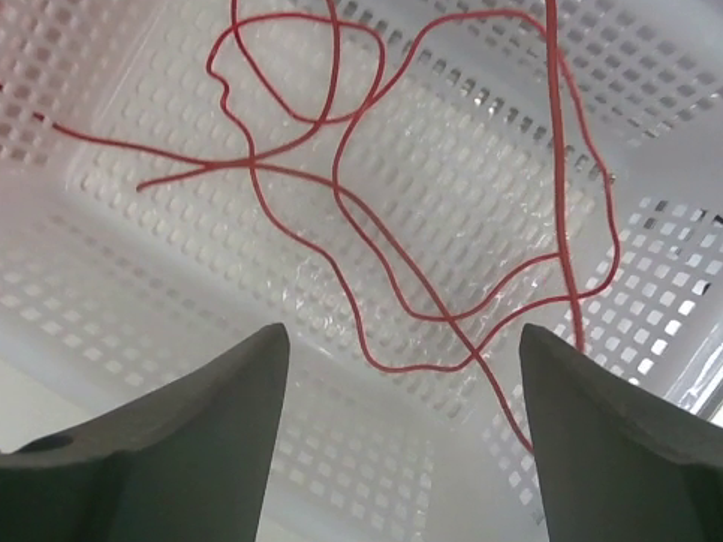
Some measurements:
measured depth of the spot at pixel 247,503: 116mm
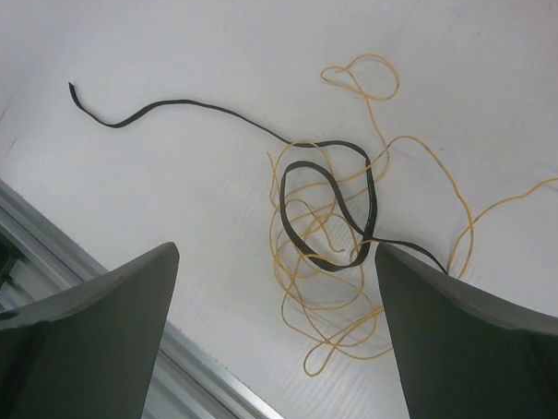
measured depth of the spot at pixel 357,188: 308mm
